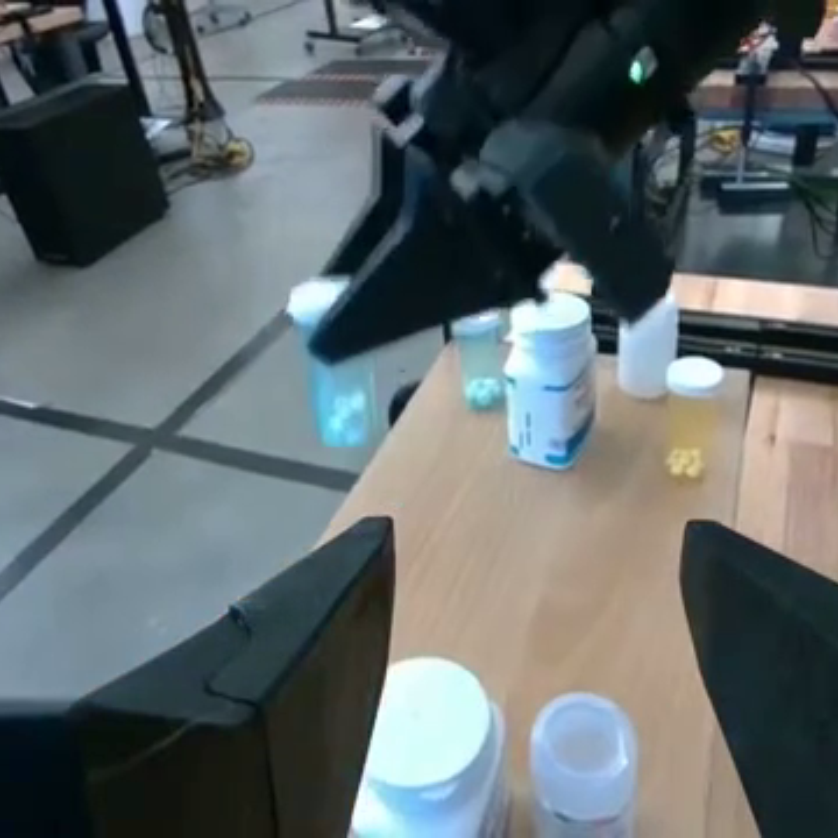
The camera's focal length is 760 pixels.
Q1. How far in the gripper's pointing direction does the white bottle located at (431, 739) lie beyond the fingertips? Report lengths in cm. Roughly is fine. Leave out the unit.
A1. 6

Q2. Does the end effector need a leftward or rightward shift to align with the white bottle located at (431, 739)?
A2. left

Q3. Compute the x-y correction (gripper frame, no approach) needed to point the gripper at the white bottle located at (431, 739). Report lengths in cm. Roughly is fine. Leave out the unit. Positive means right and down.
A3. -2, 9

